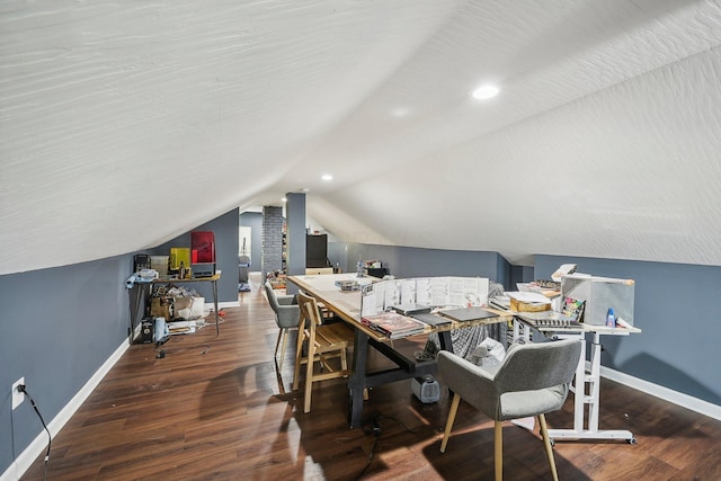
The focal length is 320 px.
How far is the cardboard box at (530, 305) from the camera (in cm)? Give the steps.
Edge pixels: (509, 303), (550, 309)
True size ~ 27.1 cm
Size in the image = sqrt((550 - 509)**2 + (309 - 303)**2) = 41 px
Distance from the camera = focal length * true size / size in the image = 320 * 27.1 / 41 = 211.5 cm
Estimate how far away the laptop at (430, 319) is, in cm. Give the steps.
Edge pixels: (410, 315), (451, 322)
True size ~ 25.9 cm
Size in the image = sqrt((451 - 410)**2 + (322 - 315)**2) = 42 px
Distance from the camera = focal length * true size / size in the image = 320 * 25.9 / 42 = 197.3 cm
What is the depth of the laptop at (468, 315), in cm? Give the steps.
Edge pixels: (442, 316), (494, 312)
True size ~ 33.8 cm
Size in the image = sqrt((494 - 442)**2 + (316 - 312)**2) = 52 px
Distance from the camera = focal length * true size / size in the image = 320 * 33.8 / 52 = 208.0 cm
